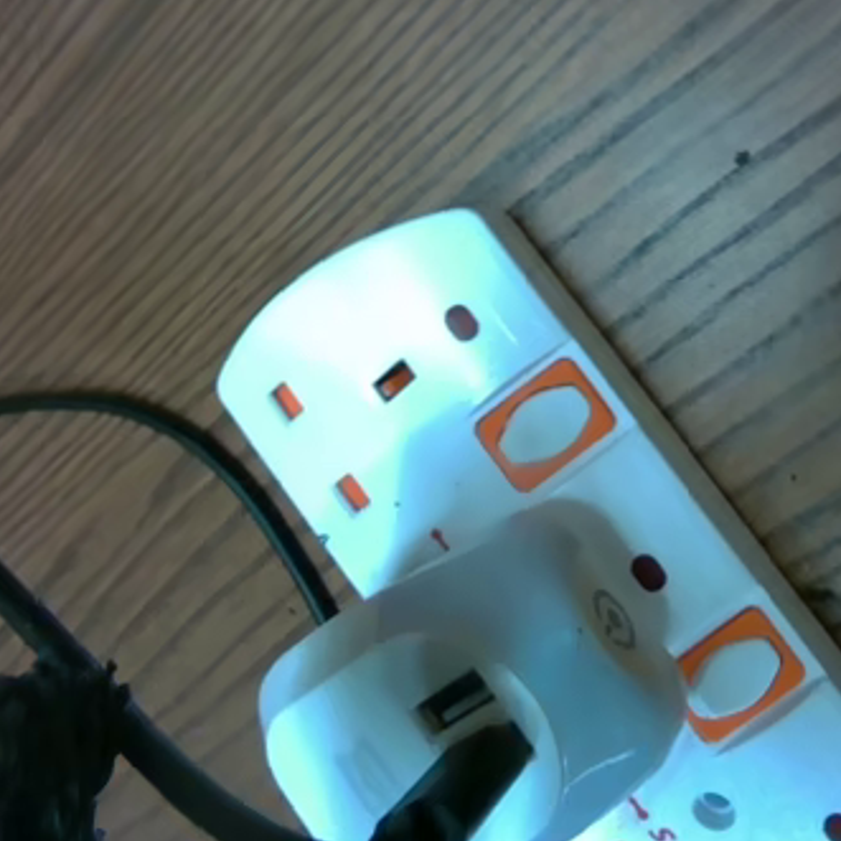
Need to align with the charger near [456, 788]: what's my horizontal and vertical correction? -> left 0.8 cm and down 1.8 cm
What left-right shift would put the TCP in line with the white plug near [478, 666]? -> left 0.6 cm
distance from camera to the white plug near [478, 666]? -> 11.7 cm
